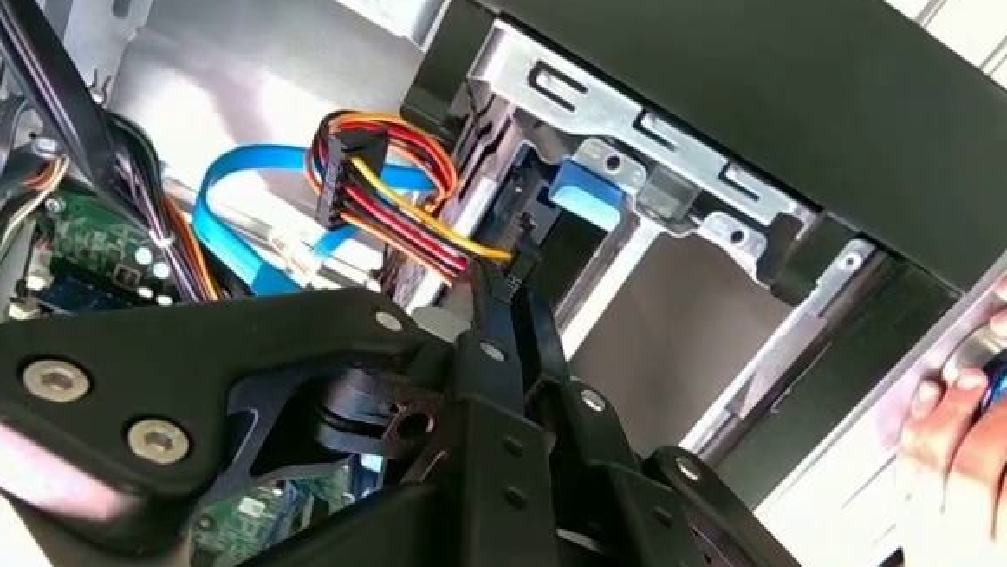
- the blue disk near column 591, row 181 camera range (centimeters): 16
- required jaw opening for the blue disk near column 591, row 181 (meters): 0.01
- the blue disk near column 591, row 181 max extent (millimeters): 17
